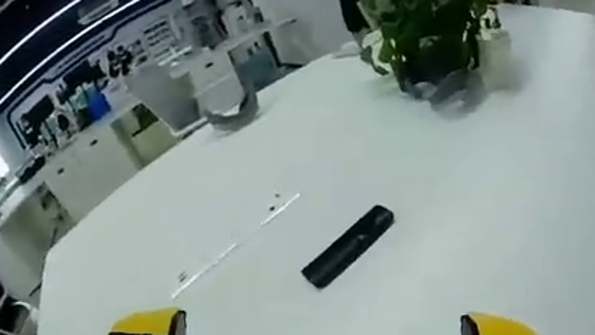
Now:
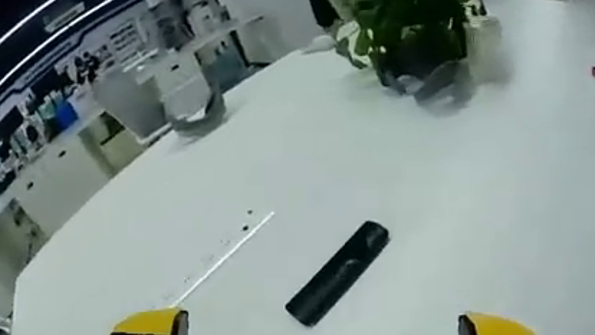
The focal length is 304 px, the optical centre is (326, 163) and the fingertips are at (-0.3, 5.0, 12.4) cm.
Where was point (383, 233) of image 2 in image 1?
[389, 216]
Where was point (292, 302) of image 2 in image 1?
[308, 268]
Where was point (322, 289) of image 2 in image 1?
[336, 256]
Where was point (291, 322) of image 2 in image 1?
[304, 287]
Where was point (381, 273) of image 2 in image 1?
[386, 252]
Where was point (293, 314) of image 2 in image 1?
[308, 277]
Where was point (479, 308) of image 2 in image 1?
[481, 305]
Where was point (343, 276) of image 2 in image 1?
[354, 247]
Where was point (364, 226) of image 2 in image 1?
[373, 209]
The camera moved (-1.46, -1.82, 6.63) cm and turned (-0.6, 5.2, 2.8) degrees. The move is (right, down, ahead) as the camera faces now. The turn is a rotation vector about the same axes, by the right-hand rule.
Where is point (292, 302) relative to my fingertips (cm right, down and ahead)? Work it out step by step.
In image 1: (308, 268)
Lens distortion: too large to triangulate
Estimated depth ≈ 31.6 cm
Right of the camera ≈ -3.8 cm
Down from the camera ≈ 15.6 cm
Offset = (right, down, depth) - fingertips = (-3.8, 15.6, 31.6) - (-0.3, 5.0, 12.4) = (-3.5, 10.6, 19.2) cm
Would closing now pinch that exact spot? no
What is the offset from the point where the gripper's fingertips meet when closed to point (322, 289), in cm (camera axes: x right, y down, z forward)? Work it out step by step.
In image 1: (336, 256)
Lens distortion: too large to triangulate
Estimated depth ≈ 32.0 cm
Right of the camera ≈ -0.4 cm
Down from the camera ≈ 14.1 cm
Offset = (right, down, depth) - fingertips = (-0.4, 14.1, 32.0) - (-0.3, 5.0, 12.4) = (-0.1, 9.1, 19.6) cm
Would closing now pinch that exact spot? no
